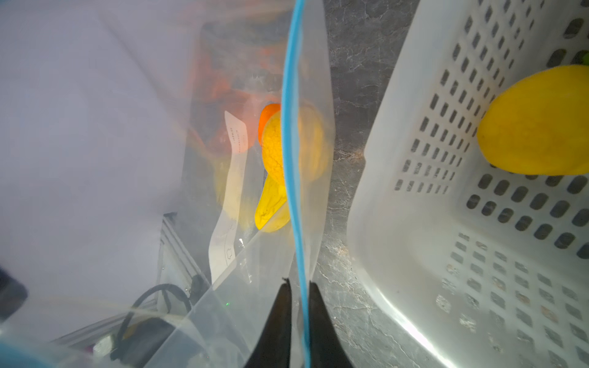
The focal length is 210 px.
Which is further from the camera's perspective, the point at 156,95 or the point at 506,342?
the point at 156,95

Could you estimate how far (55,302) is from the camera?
48.5 cm

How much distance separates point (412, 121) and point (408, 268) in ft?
0.228

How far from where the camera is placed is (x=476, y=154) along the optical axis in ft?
0.511

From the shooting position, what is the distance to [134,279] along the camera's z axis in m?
0.597

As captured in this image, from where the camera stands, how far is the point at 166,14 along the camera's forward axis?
432 millimetres

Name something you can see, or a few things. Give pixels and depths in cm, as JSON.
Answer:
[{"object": "big yellow fruit", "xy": [538, 124], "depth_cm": 10.2}]

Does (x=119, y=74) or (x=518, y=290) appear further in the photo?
(x=119, y=74)

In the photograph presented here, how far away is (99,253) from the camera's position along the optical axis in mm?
513

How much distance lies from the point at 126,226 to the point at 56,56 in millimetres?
362

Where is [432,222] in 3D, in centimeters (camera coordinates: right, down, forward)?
(9.0, 2.8, 13.8)

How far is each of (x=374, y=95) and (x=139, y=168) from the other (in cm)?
55.0

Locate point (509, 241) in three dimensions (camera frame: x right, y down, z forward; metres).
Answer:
(0.149, 0.042, 0.145)

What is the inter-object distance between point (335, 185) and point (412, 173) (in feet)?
0.405

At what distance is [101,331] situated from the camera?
56.2cm

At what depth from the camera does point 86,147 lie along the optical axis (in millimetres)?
423

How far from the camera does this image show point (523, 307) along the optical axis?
0.106 metres
